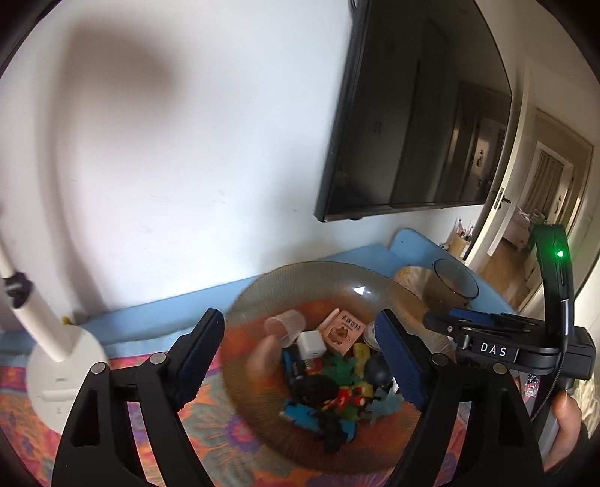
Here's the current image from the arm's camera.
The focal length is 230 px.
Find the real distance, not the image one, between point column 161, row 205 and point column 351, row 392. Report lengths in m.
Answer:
0.300 meters
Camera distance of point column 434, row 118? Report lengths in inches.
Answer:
10.2 inches
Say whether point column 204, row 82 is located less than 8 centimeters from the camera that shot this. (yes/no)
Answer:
no
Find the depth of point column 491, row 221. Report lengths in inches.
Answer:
47.8 inches
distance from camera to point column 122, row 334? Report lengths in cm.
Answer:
22.8 centimeters
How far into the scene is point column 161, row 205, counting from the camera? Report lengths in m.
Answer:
0.237 meters
